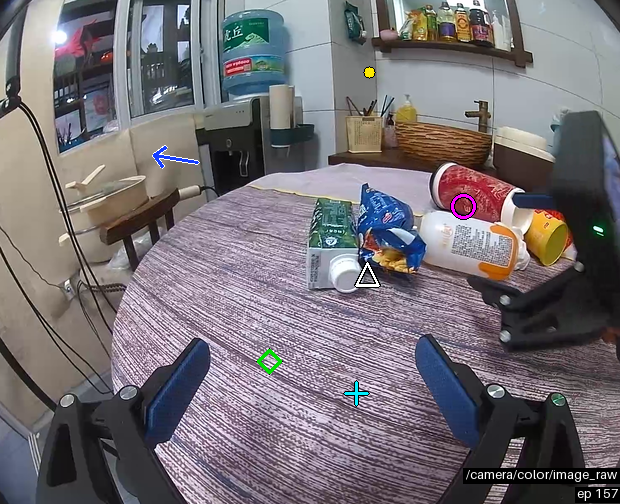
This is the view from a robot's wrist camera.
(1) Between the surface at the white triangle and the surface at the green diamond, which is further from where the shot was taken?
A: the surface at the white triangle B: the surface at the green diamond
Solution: A
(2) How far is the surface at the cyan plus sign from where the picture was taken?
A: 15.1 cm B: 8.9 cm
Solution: A
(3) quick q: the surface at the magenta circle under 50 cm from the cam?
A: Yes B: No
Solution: A
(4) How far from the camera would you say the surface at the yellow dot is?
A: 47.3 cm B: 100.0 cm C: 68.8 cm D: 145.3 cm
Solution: B
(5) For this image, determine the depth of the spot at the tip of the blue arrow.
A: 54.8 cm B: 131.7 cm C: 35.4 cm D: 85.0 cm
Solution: D
